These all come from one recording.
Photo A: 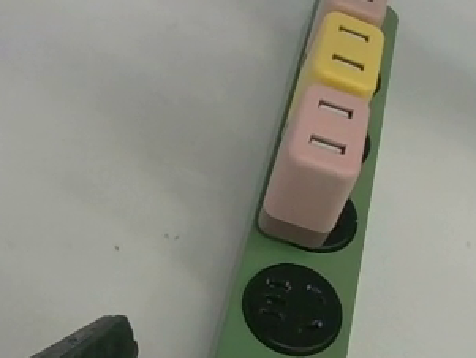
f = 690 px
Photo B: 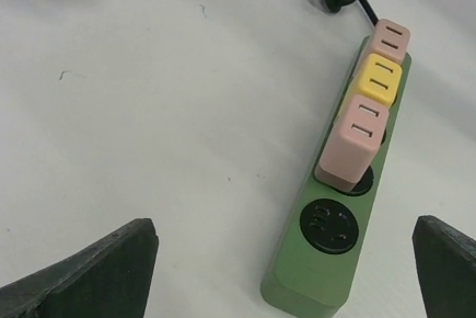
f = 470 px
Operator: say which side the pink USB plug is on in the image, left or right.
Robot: Right
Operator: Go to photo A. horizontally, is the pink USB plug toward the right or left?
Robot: Right
